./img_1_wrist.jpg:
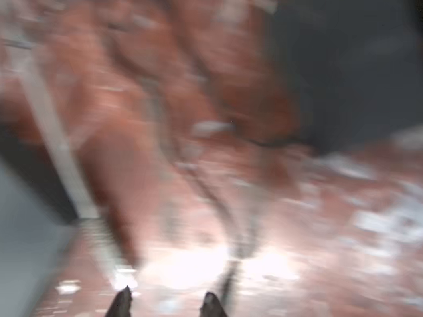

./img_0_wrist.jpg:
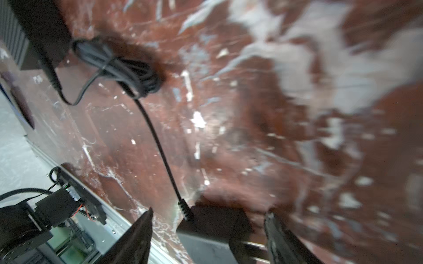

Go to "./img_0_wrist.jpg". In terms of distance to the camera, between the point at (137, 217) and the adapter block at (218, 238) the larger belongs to the point at (137, 217).
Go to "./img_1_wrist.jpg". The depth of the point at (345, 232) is 0.127 m.
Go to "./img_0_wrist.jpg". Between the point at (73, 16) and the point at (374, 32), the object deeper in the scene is the point at (73, 16).
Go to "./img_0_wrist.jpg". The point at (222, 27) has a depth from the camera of 0.065 m.
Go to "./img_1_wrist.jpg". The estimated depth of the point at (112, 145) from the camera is 0.140 m.
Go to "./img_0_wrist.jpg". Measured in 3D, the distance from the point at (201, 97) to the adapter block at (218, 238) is 0.083 m.
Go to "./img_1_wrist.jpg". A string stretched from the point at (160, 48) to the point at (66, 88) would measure 0.060 m.
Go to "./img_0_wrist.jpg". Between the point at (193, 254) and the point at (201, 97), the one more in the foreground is the point at (201, 97).
